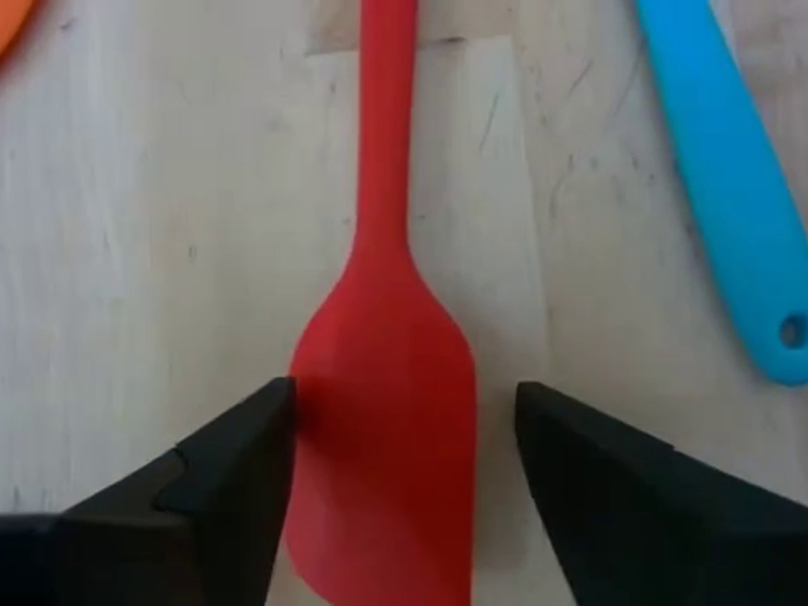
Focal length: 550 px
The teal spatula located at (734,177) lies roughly 3.0 in from the fingertips.
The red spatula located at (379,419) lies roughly 0.4 in from the fingertips.
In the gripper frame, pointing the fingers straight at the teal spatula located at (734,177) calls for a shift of 2.4 in right and 1.7 in up.
